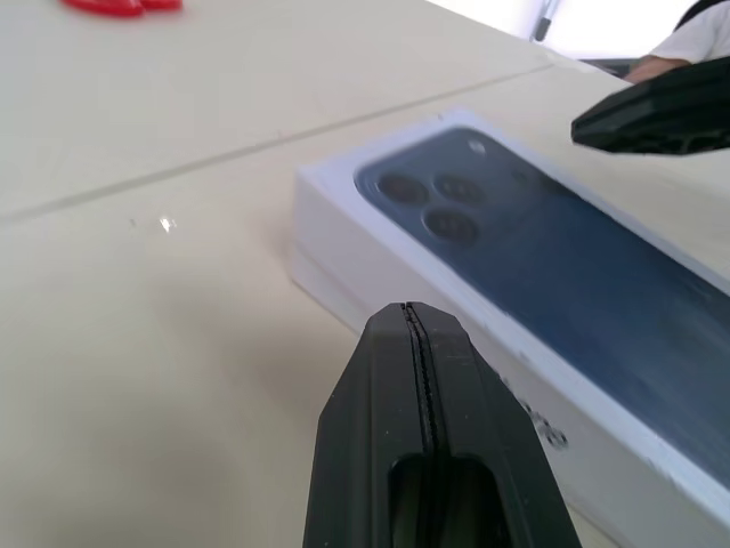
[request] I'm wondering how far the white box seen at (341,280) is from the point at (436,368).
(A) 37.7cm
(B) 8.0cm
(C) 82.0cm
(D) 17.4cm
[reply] (B) 8.0cm
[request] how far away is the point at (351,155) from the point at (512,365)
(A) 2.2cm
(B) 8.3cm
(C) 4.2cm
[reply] (B) 8.3cm
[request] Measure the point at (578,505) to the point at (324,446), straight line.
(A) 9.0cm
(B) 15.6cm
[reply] (A) 9.0cm
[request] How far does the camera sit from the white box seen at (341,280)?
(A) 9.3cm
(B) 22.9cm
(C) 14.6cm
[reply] (C) 14.6cm
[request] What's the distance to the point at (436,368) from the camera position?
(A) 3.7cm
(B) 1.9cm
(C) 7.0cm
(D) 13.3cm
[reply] (C) 7.0cm
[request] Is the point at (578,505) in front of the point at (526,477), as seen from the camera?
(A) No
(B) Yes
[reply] (A) No
